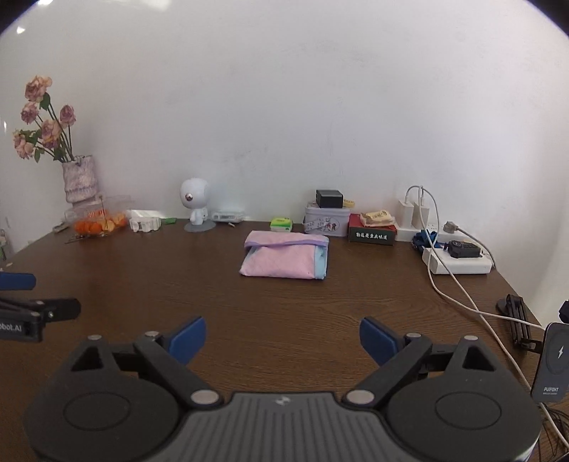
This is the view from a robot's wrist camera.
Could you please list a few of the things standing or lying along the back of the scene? Vase of flowers, small boxes, power strip
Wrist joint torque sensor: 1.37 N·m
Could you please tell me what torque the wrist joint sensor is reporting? The wrist joint sensor is reporting a torque of 1.37 N·m.
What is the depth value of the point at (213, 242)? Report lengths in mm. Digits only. 585
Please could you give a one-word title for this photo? Workspace
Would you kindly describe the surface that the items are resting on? They are resting on a brown tabletop in front of a plain, pale wall.
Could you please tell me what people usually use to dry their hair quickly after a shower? A hair dryer
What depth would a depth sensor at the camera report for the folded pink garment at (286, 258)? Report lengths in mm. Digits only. 456
